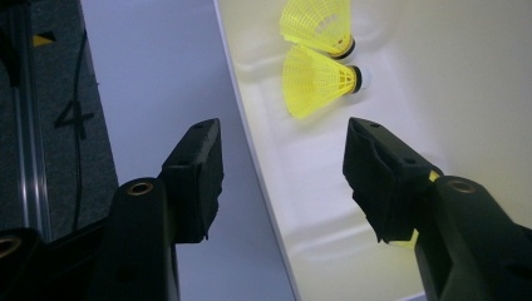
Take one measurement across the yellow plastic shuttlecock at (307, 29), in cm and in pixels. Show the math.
True size ~ 6.2 cm
Edge pixels: (281, 29), (349, 29)
Apparent size = 349 - 281 = 68 px
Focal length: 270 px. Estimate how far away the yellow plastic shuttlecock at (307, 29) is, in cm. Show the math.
Distance = focal length * true size / apparent size = 270 * 6.2 / 68 = 24.6 cm
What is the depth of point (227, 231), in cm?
25.1
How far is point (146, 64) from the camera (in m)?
0.29
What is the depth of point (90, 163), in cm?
90.9
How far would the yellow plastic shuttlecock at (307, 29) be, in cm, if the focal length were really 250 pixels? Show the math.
Distance = focal length * true size / apparent size = 250 * 6.2 / 68 = 22.8 cm
